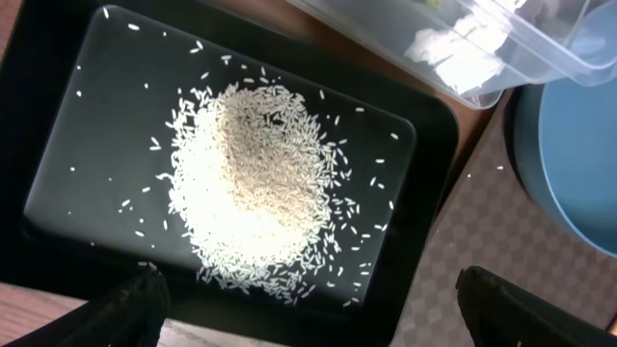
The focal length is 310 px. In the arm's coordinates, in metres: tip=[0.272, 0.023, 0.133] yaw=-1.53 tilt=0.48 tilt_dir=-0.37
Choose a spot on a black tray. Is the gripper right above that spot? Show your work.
Black tray: at (78, 273)
Going straight down, the gripper lands at: (271, 216)
Gap right in the image: about -0.124 m
Gap up in the image: about -0.033 m
Image right, in the arm's axes = (cos(yaw), sin(yaw)) = (cos(-1.53), sin(-1.53)) = (0.041, -0.999)
Image up, in the arm's axes = (-sin(yaw), cos(yaw)) = (0.999, 0.041)
Move = gap right * image right + gap up * image up = -0.124 * (0.041, -0.999) + (-0.033) * (0.999, 0.041) = (-0.038, 0.123) m
Goal = tip + move = (0.272, 0.023) + (-0.038, 0.123) = (0.234, 0.146) m
Length of the move = sqrt((-0.038)^2 + 0.123^2) = 0.129 m
Lined up (within 0.02 m)? 0.129 >= 0.02, so no
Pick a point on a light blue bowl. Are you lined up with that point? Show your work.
Light blue bowl: at (566, 111)
Going straight down, the gripper lands at: (271, 216)
Gap right in the image: about 0.259 m
Gap up in the image: about 0.089 m
Image right, in the arm's axes = (cos(yaw), sin(yaw)) = (cos(-1.53), sin(-1.53)) = (0.041, -0.999)
Image up, in the arm's axes = (-sin(yaw), cos(yaw)) = (0.999, 0.041)
Move = gap right * image right + gap up * image up = 0.259 * (0.041, -0.999) + 0.089 * (0.999, 0.041) = (0.100, -0.255) m
Goal = tip + move = (0.272, 0.023) + (0.100, -0.255) = (0.372, -0.232) m
Length of the move = sqrt(0.100^2 + (-0.255)^2) = 0.274 m
Lined up (within 0.02 m)? 0.274 >= 0.02, so no
